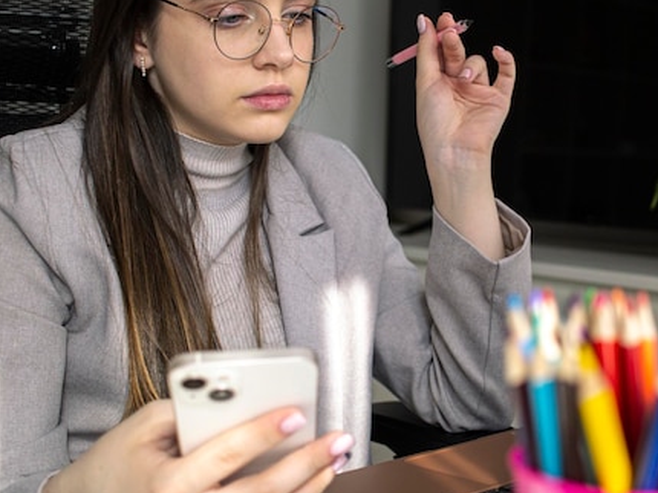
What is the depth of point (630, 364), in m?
0.422
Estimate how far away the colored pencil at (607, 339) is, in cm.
42.5
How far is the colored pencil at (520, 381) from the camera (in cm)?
40.3
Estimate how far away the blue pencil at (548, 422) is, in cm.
40.4
